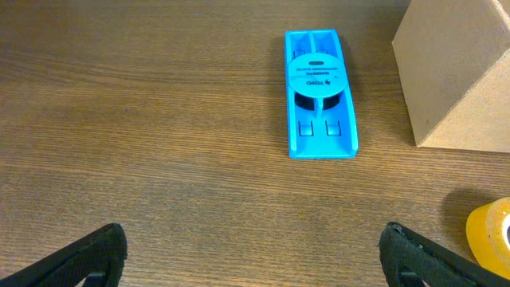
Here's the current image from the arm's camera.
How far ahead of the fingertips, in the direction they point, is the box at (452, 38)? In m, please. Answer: 0.115 metres
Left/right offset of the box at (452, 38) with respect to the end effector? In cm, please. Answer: 13.2 centimetres to the right
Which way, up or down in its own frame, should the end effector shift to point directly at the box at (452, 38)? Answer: up
